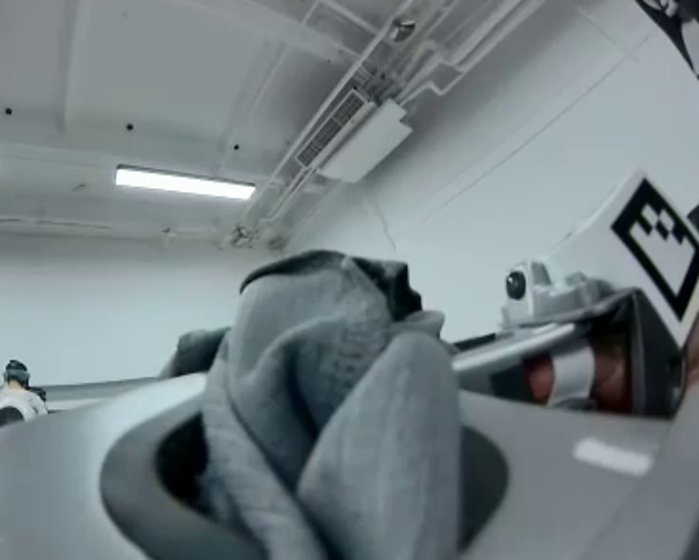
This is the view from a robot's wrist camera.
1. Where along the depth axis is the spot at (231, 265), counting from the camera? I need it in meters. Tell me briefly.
The estimated depth of the spot at (231, 265) from the camera is 3.568 m.
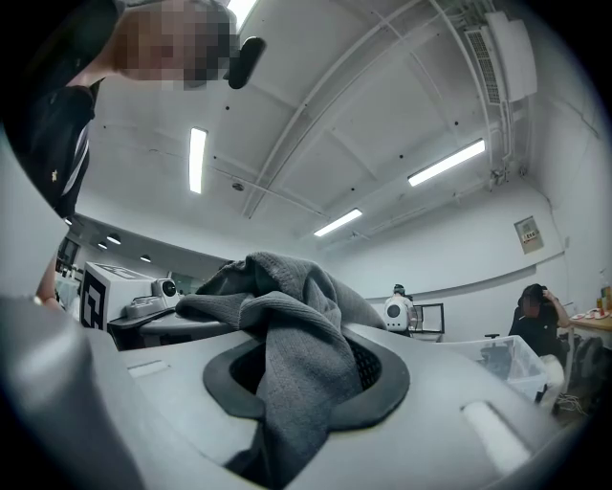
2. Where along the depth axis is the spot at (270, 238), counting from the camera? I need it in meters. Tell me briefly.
The estimated depth of the spot at (270, 238) from the camera is 3.814 m.
